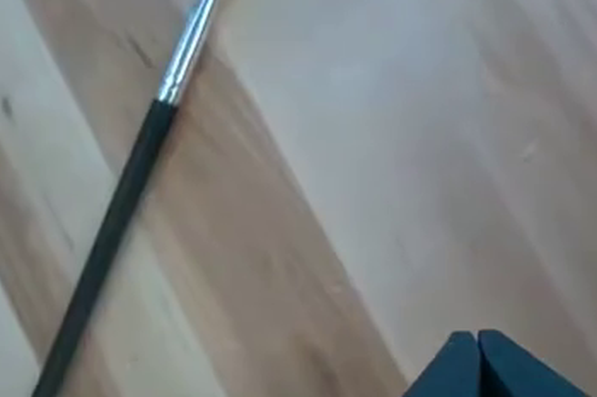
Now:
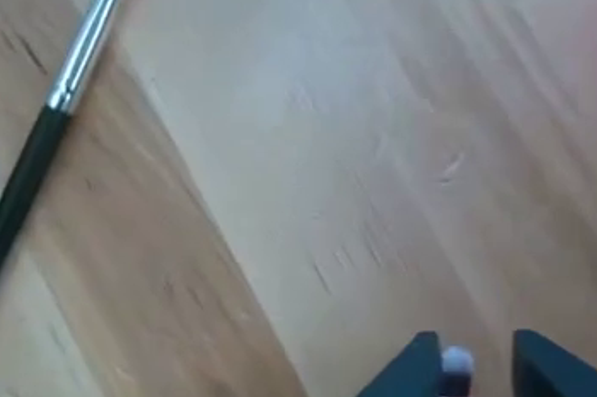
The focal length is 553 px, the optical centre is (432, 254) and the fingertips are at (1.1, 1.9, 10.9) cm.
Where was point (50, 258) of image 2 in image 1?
[161, 236]
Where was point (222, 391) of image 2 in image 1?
[318, 356]
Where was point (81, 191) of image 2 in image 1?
[187, 177]
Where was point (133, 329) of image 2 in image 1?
[236, 301]
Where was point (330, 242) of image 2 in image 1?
[415, 222]
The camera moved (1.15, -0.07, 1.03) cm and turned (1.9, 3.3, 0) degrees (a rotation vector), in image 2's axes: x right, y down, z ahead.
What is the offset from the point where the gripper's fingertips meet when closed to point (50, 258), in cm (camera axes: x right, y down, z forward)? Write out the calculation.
Same point in image 1: (161, 236)
Lens distortion: small
With the camera's turn undone = (161, 236) rotated by (-1.9, -3.3, 0) degrees = (120, 254)
Parallax in x = 120 - 50 = 70 px
Pixels from centre = 120 - 432 = -312 px
Depth = (focal length * move right - pixels from centre * move ahead) / parallax = (553 * 1.15 - (-312) * 1.03) / 70 = (635.95 - (-321.36)) / 70 = 957.31 / 70 = 13.7 cm
Right of the camera = (x - centre x) * depth / focal length = (50 - 432) * 13.7 / 553 = -9.5 cm
Down from the camera = (y - centre y) * depth / focal length = (258 - 254) * 13.7 / 553 = 0.1 cm
Offset = (right, down, depth) - fingertips = (-9.5, 0.1, 13.7) - (1.1, 1.9, 10.9) = (-10.6, -1.8, 2.8) cm
Between the fingers? no
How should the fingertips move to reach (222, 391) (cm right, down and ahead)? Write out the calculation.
Same point in image 1: (318, 356)
Lens distortion: small
With the camera's turn undone = (318, 356) rotated by (-1.9, -3.3, 0) degrees = (283, 377)
Parallax in x = 283 - 222 = 61 px
Pixels from centre = 283 - 432 = -149 px
Depth = (focal length * move right - pixels from centre * move ahead) / parallax = (553 * 1.15 - (-149) * 1.03) / 61 = (635.95 - (-153.47)) / 61 = 789.42 / 61 = 12.9 cm
Right of the camera = (x - centre x) * depth / focal length = (222 - 432) * 12.9 / 553 = -4.9 cm
Down from the camera = (y - centre y) * depth / focal length = (391 - 254) * 12.9 / 553 = 3.2 cm
Offset = (right, down, depth) - fingertips = (-4.9, 3.2, 12.9) - (1.1, 1.9, 10.9) = (-6.0, 1.3, 2.0) cm
Between the fingers? no
